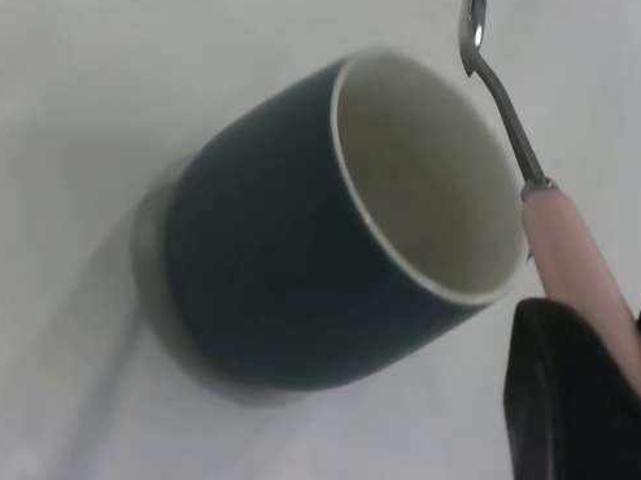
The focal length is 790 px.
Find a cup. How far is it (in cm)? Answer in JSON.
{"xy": [344, 223], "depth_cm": 20.1}
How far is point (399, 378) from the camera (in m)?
0.304
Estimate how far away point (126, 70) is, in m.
0.285
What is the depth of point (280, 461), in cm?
25.5
